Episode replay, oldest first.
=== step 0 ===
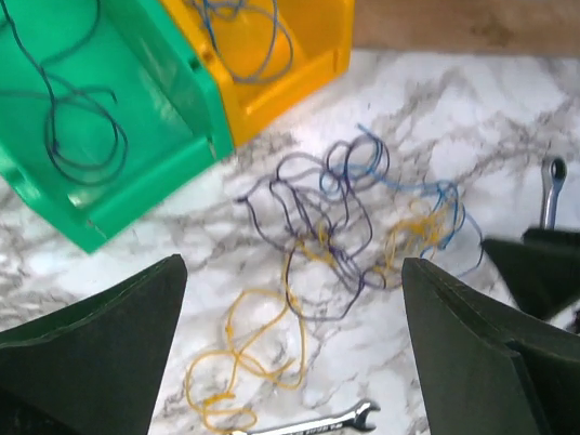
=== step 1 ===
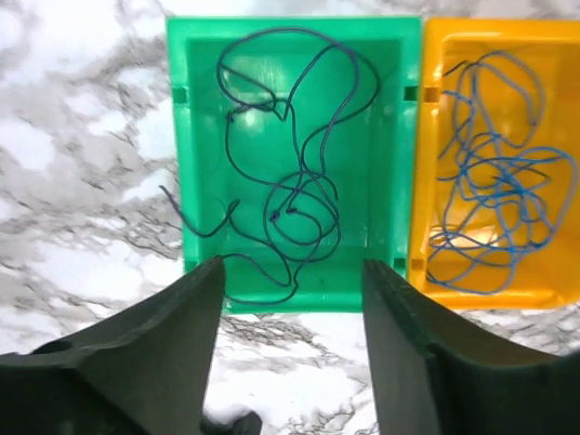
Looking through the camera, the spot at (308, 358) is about 0.336 m away.
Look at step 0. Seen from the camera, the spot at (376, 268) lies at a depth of 0.394 m.
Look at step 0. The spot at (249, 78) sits 0.341 m from the camera.
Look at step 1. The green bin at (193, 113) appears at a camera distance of 0.208 m.
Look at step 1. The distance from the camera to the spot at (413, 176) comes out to 0.213 m.
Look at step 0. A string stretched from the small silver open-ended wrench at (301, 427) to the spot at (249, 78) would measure 0.297 m.
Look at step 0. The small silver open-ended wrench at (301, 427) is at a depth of 0.365 m.
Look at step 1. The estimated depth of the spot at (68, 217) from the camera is 0.310 m.
